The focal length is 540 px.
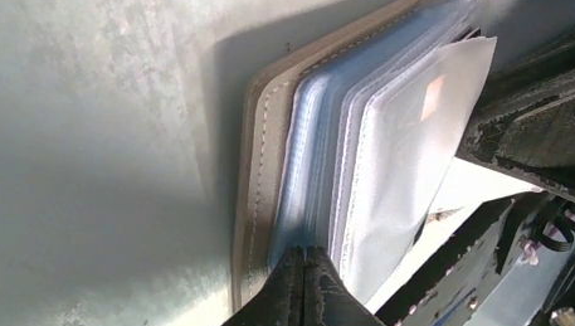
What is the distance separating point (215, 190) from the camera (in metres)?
0.120

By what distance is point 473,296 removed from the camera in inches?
14.32

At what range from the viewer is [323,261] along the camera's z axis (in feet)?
0.420

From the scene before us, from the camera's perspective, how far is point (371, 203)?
144 millimetres

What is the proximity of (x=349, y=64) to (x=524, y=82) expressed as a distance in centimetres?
7.3

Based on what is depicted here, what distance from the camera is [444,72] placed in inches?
5.60

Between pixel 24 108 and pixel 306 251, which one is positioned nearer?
pixel 24 108

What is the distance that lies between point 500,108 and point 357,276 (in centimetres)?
6.4

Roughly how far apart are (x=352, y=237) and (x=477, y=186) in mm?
91

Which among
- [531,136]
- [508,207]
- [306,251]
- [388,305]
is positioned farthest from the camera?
[508,207]

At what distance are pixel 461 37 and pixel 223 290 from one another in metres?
0.093

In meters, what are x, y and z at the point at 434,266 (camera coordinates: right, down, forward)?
(0.081, 0.057, 0.291)

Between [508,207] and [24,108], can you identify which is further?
[508,207]

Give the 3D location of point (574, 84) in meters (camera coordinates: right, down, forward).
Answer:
(0.081, -0.022, 0.149)

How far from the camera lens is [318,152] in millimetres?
125

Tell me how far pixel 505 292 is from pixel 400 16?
41.9cm

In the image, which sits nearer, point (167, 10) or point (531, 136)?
point (167, 10)

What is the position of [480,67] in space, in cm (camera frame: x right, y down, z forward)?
(5.7, -2.8, 15.8)

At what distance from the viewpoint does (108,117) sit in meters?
0.091

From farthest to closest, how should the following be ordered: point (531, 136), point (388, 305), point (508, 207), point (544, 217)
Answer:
point (544, 217) > point (508, 207) > point (388, 305) > point (531, 136)

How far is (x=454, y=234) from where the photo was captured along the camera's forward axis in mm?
295

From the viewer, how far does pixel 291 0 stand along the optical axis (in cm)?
10.9

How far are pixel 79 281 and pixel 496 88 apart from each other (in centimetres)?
12.9
